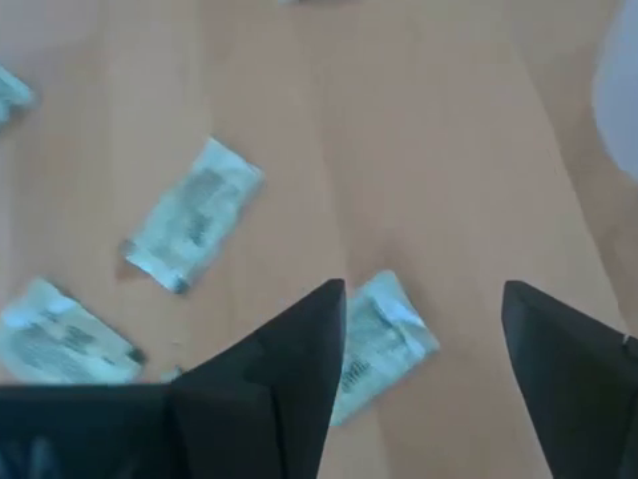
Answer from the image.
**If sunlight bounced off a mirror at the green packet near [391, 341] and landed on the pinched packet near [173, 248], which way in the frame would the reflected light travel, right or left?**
left

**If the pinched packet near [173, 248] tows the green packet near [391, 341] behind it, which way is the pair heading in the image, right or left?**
left

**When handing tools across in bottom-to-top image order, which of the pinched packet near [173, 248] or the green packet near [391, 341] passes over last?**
the pinched packet

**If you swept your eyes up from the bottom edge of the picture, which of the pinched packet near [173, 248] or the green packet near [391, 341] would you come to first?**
the green packet

